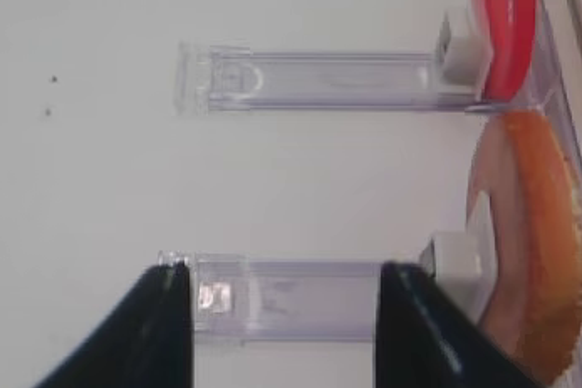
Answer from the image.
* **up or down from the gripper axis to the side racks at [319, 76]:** down
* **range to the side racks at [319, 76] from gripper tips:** 285 mm
